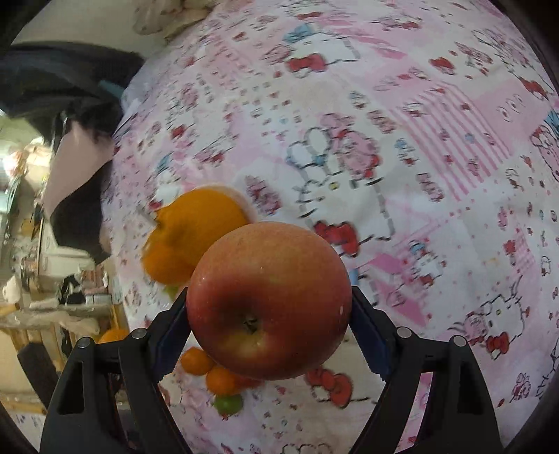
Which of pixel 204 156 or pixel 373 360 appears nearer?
pixel 373 360

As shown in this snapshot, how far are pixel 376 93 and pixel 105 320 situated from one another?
1912 millimetres

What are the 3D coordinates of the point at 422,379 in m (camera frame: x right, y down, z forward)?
(0.130, 0.126, 0.116)

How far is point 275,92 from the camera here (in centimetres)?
23.5

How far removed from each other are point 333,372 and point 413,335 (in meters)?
0.131

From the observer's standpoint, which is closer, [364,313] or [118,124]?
[364,313]

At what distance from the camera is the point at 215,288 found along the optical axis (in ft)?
0.273

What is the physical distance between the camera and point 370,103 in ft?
0.540

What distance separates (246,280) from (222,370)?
19.2 centimetres

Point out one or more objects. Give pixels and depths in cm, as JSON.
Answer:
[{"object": "red apple", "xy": [268, 300], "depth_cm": 7.9}]

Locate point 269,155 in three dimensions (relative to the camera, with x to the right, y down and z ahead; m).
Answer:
(-0.001, -0.087, 0.232)

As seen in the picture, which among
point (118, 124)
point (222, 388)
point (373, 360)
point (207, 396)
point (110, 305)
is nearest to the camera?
point (373, 360)

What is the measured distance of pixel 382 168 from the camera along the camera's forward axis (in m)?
0.162

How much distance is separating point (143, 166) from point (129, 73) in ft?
3.436

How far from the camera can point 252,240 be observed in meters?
0.088

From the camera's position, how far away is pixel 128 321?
1.273ft

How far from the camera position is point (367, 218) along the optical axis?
17.1cm

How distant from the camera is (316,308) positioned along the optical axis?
79 mm
